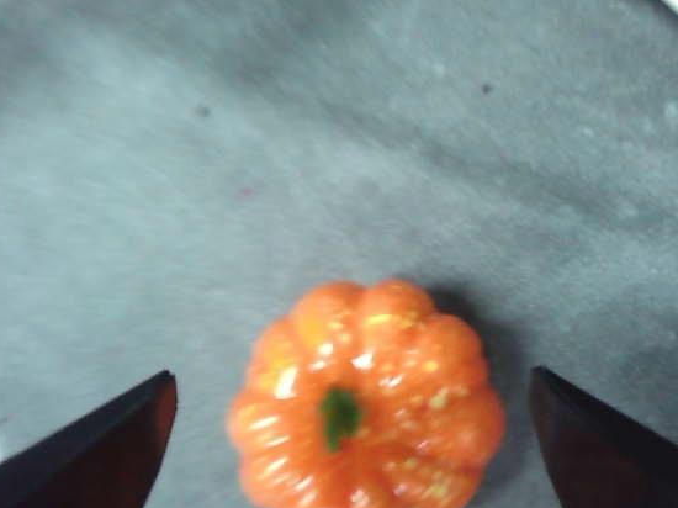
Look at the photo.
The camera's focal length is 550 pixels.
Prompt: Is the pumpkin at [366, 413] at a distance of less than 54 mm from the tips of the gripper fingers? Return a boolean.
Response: True

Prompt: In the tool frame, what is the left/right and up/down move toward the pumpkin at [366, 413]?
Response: Right 3 mm / down 25 mm

